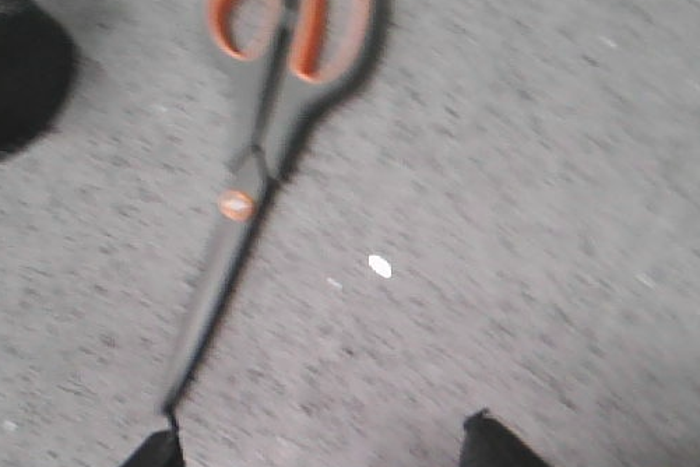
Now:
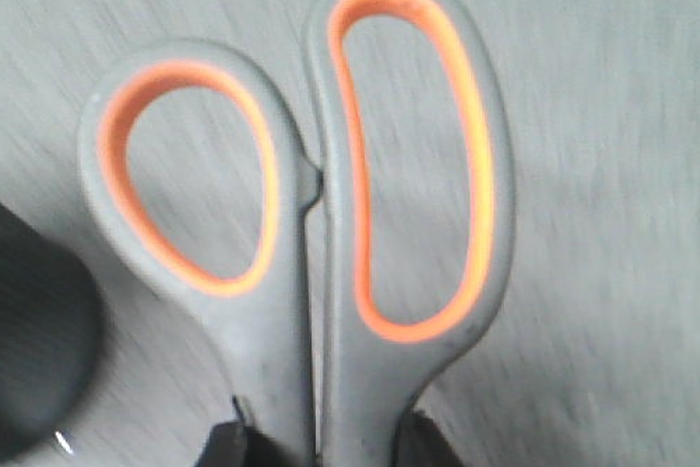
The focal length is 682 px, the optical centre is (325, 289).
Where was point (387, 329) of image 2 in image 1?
moved
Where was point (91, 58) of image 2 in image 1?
out of view
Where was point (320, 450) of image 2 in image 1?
moved
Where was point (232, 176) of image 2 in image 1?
out of view
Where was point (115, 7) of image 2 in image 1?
out of view
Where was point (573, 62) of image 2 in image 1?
out of view
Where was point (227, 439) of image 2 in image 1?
on the gripper
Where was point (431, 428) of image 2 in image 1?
on the gripper
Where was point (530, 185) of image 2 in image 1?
out of view
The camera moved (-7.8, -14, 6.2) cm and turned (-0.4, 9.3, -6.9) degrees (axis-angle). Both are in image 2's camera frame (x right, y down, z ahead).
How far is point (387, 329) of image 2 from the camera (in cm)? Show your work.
Match in image 1: it moved, so can't triangulate
Estimated depth ≈ 10.8 cm
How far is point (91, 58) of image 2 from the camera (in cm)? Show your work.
Match in image 1: out of view, so can't triangulate
Estimated depth ≈ 27.7 cm
